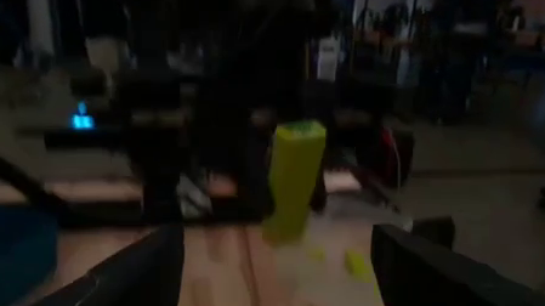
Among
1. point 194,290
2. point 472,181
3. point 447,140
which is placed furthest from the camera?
point 447,140

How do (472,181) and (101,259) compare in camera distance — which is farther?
(472,181)

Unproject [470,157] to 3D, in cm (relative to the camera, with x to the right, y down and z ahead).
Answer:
(173.7, 4.4, 360.9)

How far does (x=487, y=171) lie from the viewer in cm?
333.6

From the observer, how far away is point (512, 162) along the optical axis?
3573 millimetres

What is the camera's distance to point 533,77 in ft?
15.469

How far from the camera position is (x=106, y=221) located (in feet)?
1.971

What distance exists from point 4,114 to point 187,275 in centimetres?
359.6

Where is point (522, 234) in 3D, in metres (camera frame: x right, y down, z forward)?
(1.452, 0.482, 2.374)

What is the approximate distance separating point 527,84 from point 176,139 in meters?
5.539

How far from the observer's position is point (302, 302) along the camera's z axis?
48.1 centimetres

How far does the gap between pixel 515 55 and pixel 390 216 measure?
481.6cm

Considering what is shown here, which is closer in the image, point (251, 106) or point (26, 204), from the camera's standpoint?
point (251, 106)

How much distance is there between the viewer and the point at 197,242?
587 millimetres

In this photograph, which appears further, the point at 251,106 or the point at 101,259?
the point at 101,259

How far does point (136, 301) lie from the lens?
0.068 metres

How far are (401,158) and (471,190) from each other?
1.770 ft

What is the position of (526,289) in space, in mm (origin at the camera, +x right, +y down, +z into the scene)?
(44, 24, 70)

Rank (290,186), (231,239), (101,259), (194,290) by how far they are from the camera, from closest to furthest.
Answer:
(290,186)
(194,290)
(101,259)
(231,239)

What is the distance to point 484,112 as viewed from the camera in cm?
499.4

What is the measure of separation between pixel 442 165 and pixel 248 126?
3.437 metres

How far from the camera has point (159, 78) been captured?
25.7 centimetres

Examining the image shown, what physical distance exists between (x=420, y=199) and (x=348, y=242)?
2.332 m
